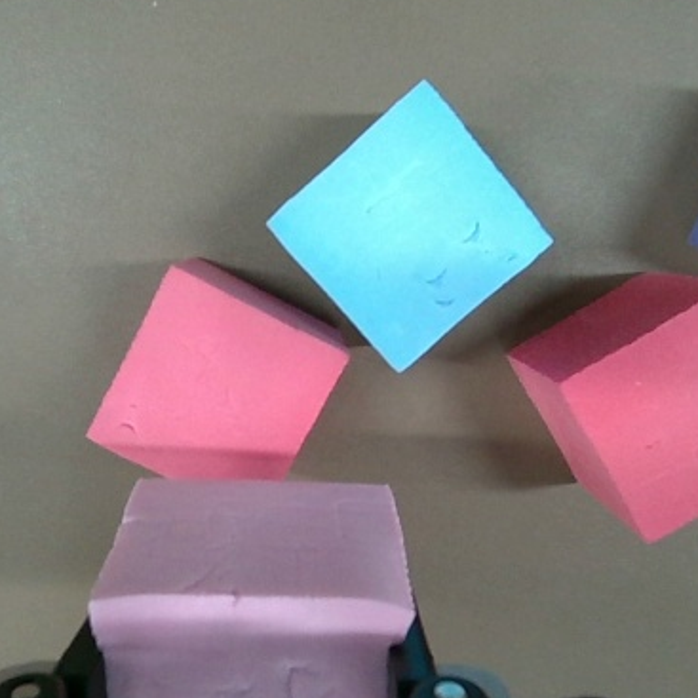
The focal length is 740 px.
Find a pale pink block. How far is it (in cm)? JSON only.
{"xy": [252, 664], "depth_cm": 12.9}
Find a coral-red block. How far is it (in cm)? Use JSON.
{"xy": [215, 373], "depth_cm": 22.0}
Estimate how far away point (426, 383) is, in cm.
28.2
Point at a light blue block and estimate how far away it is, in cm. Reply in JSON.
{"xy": [407, 223], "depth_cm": 21.3}
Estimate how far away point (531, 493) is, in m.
0.291
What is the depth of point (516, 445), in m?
0.287
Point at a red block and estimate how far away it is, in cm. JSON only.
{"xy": [664, 400], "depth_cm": 22.3}
